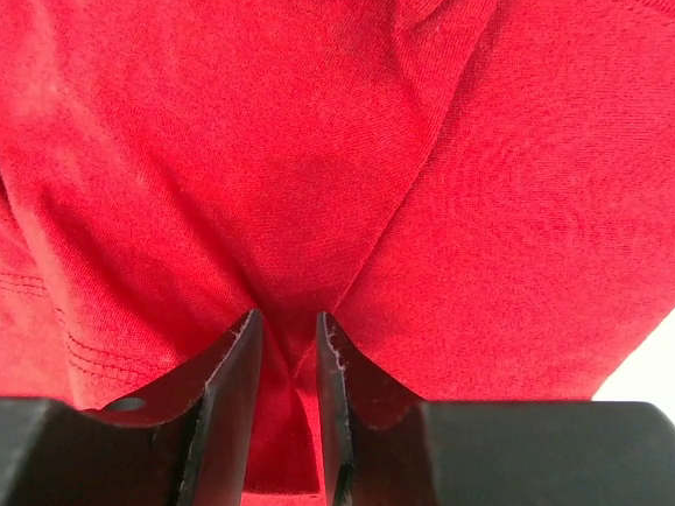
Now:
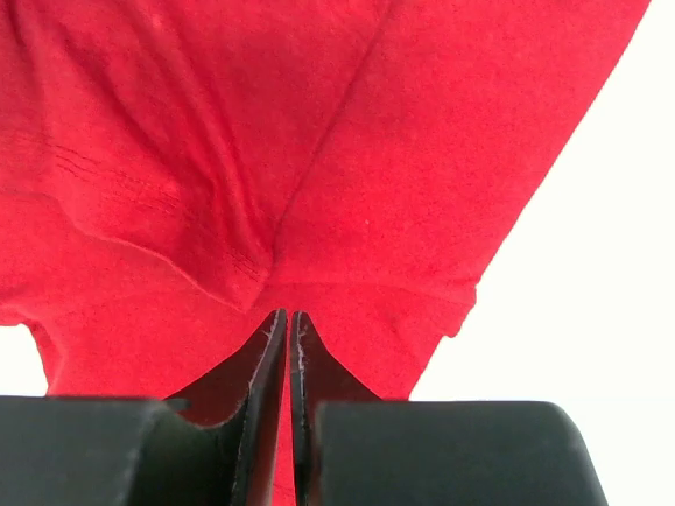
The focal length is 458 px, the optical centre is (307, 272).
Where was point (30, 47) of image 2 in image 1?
[11, 201]
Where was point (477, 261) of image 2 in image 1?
hidden
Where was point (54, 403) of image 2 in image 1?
on the gripper
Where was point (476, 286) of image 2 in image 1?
hidden
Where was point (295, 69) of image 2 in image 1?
[312, 222]
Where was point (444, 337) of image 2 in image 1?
hidden
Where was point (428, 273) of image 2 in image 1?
hidden
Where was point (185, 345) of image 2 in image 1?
hidden
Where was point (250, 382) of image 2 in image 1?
on the gripper
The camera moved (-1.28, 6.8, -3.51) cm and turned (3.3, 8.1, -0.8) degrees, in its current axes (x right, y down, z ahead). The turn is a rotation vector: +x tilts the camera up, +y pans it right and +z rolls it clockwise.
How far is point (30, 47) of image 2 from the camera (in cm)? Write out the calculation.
Same point in image 1: (11, 201)
Lens distortion: small
With the camera's turn undone = (11, 201) rotated by (-3.3, -8.1, 0.8) degrees = (-87, 216)
Parallax in y = 216 - 47 = 169 px
Pixels from centre = 216 - 272 = -56 px
Depth = (focal length · move down - pixels from centre · move ahead) / parallax = (458 · 6.8 - (-56) · (-3.51)) / 169 = (3114.4 - 196.56) / 169 = 2917.84 / 169 = 17.3 cm
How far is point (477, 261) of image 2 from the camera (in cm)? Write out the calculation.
Same point in image 1: hidden, so can't triangulate
Depth ≈ 19.0 cm
